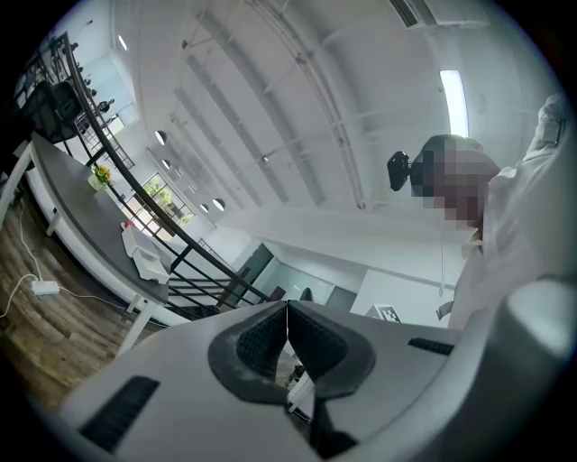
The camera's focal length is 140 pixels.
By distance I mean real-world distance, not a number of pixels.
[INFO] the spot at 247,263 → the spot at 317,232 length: 2.99 metres.
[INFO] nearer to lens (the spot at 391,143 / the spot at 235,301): The spot at 391,143.
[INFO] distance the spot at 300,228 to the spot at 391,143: 2.52 metres.
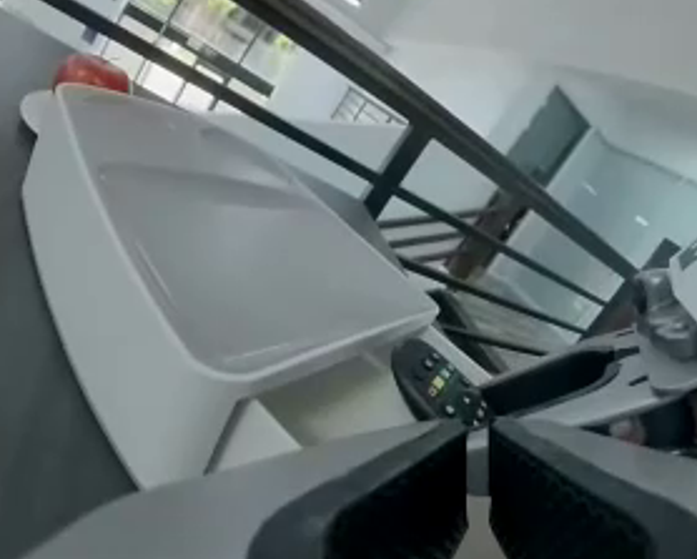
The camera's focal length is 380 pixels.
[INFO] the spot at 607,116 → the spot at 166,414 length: 4.84 metres.
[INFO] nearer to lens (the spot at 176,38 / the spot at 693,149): The spot at 693,149.
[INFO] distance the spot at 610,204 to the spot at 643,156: 0.75 metres.
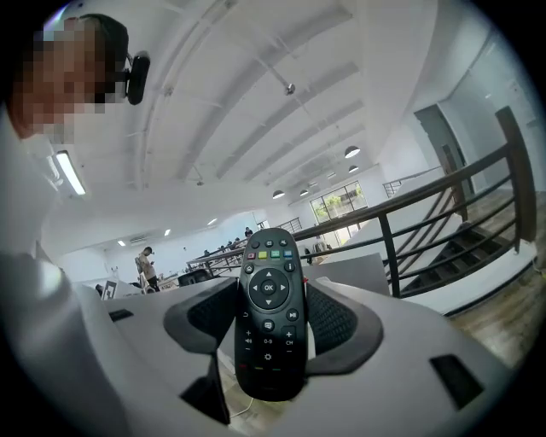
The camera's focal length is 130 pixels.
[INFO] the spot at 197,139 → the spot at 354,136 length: 5.71 metres.
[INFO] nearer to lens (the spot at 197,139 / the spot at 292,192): The spot at 197,139.
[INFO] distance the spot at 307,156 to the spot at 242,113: 3.77 metres.
